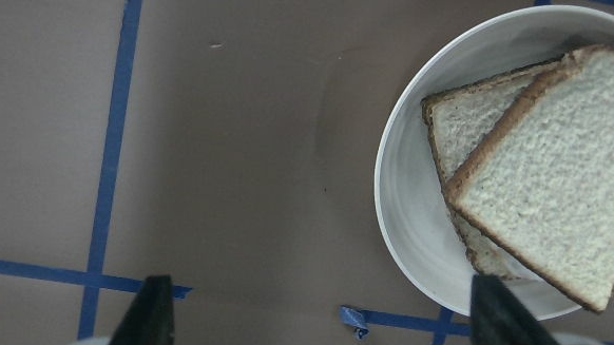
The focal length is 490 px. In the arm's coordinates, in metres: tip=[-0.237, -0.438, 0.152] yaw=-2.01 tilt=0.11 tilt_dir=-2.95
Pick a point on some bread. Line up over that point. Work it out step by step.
Bread: pixel (535, 186)
Going straight down, the gripper lands at: (284, 155)
Error right in the image ≈ 0.144 m
Error up in the image ≈ -0.013 m
Image right, in the arm's axes = (cos(yaw), sin(yaw)) = (cos(-2.01), sin(-2.01)) = (-0.425, -0.905)
Image up, in the arm's axes = (-sin(yaw), cos(yaw)) = (0.905, -0.425)
Move = error right × image right + error up × image up = 0.144 × (-0.425, -0.905) + (-0.013) × (0.905, -0.425) = (-0.073, -0.125) m
New position = tip + move = (-0.237, -0.438) + (-0.073, -0.125) = (-0.310, -0.563) m
Length of the move = √((-0.073)² + (-0.125)²) = 0.145 m
Lined up already (within 0.02 m)? 0.145 ≥ 0.02, so no
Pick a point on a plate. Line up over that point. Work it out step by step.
Plate: pixel (519, 38)
Going straight down, the gripper lands at: (284, 155)
Error right in the image ≈ 0.138 m
Error up in the image ≈ 0.071 m
Image right, in the arm's axes = (cos(yaw), sin(yaw)) = (cos(-2.01), sin(-2.01)) = (-0.425, -0.905)
Image up, in the arm's axes = (-sin(yaw), cos(yaw)) = (0.905, -0.425)
Move = error right × image right + error up × image up = 0.138 × (-0.425, -0.905) + 0.071 × (0.905, -0.425) = (0.006, -0.155) m
New position = tip + move = (-0.237, -0.438) + (0.006, -0.155) = (-0.231, -0.593) m
Length of the move = √(0.006² + (-0.155)²) = 0.155 m
Lined up already (within 0.02 m)? 0.155 ≥ 0.02, so no
